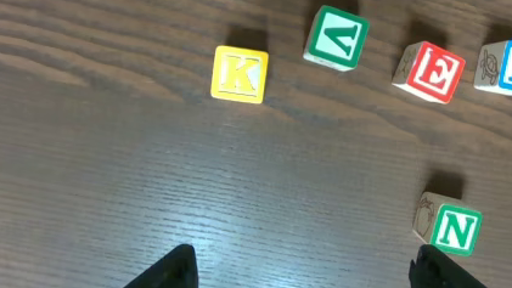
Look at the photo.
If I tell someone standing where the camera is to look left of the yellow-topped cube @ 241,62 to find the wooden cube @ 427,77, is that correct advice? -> no
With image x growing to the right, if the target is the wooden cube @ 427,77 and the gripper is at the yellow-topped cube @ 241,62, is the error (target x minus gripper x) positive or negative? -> positive
